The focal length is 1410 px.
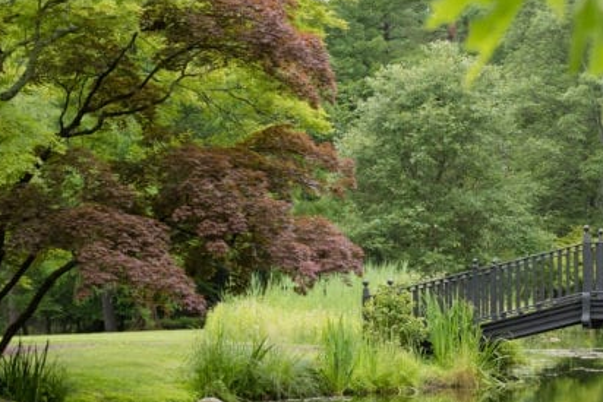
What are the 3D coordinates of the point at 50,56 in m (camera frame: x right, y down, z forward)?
(-3.13, -1.82, 18.09)

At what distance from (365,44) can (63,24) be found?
2779 centimetres

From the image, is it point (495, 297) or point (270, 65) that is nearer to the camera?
point (270, 65)

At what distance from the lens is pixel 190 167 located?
18110 millimetres

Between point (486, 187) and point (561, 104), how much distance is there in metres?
5.14

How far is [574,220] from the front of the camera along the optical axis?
36.5 m

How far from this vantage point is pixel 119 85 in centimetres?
1880

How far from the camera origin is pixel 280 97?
18707 millimetres

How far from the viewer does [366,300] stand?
916 inches

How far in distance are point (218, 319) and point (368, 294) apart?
283 cm

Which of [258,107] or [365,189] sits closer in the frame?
[258,107]

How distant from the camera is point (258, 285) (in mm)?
25638

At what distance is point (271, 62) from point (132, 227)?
268cm

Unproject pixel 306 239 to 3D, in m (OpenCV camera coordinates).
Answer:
(0.07, 0.50, 18.69)

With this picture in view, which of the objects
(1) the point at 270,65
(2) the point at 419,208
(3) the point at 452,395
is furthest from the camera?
(2) the point at 419,208

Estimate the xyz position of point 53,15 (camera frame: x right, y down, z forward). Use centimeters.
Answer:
(-297, -224, 1736)

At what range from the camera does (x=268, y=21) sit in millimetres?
17408

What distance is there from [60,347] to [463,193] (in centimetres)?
1095

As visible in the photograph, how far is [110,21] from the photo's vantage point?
1732 centimetres

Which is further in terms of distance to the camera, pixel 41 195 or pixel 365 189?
pixel 365 189

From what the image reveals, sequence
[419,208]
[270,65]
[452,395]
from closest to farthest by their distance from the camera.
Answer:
[270,65] < [452,395] < [419,208]

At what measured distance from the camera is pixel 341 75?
146ft

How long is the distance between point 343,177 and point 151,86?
3.13m
